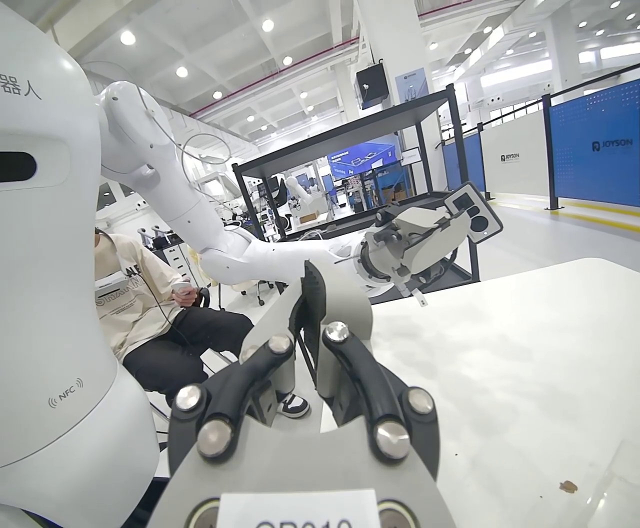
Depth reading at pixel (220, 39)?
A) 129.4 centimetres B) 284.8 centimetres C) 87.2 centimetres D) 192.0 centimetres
B
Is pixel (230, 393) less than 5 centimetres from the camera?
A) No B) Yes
A
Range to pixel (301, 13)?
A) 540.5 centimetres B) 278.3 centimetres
B
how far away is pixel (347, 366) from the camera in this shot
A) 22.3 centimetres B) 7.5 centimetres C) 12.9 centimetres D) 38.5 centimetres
B
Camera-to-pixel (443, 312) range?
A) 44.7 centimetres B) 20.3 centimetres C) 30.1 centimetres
A
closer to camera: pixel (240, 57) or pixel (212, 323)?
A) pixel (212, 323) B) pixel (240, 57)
A
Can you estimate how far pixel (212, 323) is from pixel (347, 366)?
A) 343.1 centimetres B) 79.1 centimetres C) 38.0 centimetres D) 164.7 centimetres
B
